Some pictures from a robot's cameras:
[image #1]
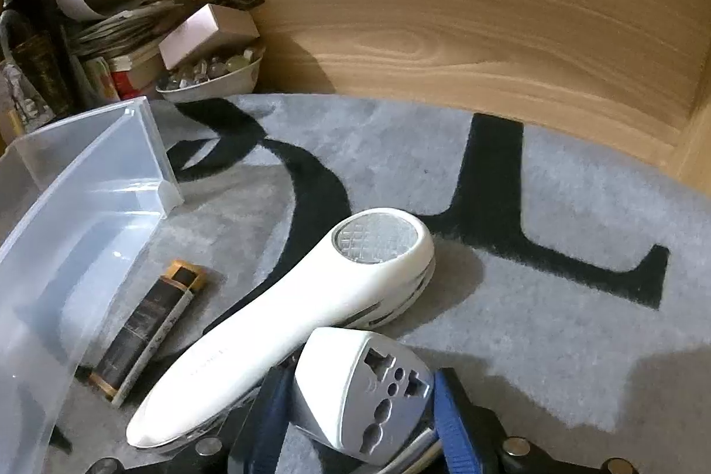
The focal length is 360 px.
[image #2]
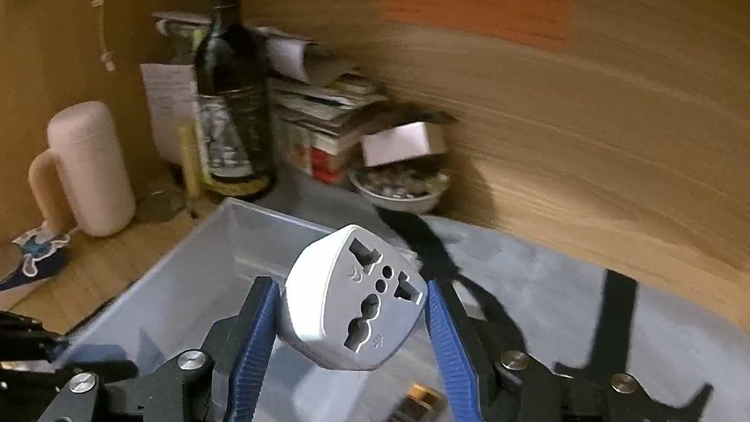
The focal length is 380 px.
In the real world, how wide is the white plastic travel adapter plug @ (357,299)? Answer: Approximately 42mm
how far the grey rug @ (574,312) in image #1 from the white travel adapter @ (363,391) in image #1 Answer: Approximately 116mm
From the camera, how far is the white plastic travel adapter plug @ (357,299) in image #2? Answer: Approximately 104mm
